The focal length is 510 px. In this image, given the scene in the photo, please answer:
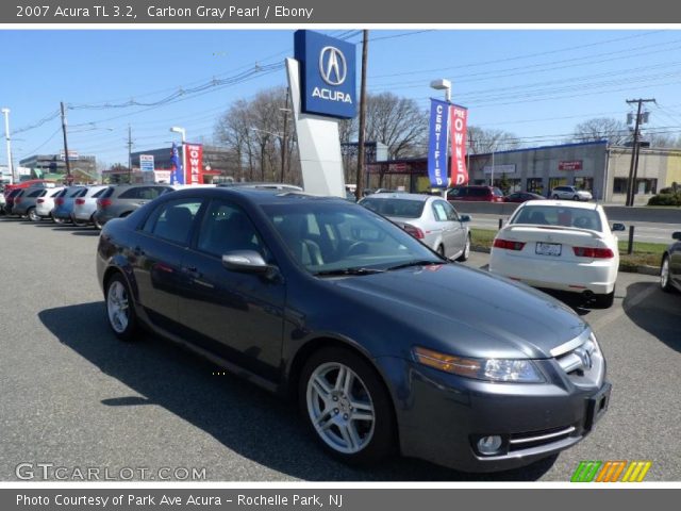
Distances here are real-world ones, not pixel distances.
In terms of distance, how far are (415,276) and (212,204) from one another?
1.80 metres

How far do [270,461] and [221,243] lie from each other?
1689 mm

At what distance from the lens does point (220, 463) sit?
117 inches

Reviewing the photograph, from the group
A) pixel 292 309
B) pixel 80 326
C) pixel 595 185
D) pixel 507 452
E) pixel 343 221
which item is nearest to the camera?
pixel 507 452

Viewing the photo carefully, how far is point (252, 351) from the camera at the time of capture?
3.48 metres

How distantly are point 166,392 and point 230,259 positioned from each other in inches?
51.9

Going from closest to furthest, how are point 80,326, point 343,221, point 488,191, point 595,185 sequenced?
point 343,221 < point 80,326 < point 488,191 < point 595,185

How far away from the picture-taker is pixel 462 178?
16.7 metres

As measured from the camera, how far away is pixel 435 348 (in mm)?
2633

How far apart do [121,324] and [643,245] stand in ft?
47.1

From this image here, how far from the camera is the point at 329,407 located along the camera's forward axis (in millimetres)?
3057

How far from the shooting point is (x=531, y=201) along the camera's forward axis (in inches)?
340

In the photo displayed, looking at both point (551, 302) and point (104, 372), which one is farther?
point (104, 372)

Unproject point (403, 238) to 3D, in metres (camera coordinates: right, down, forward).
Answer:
(0.54, -0.14, 4.35)

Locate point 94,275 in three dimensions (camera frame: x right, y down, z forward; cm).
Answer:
(-435, 35, 902)

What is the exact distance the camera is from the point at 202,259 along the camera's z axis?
13.0 ft

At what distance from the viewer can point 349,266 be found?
11.7 ft

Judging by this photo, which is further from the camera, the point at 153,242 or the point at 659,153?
the point at 659,153

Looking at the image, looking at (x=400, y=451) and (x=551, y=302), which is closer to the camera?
(x=400, y=451)

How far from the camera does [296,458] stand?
3057mm

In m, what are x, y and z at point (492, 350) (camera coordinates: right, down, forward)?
(0.79, 0.49, 2.65)

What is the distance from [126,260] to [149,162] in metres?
75.4

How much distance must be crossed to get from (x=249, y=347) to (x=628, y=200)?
172 feet
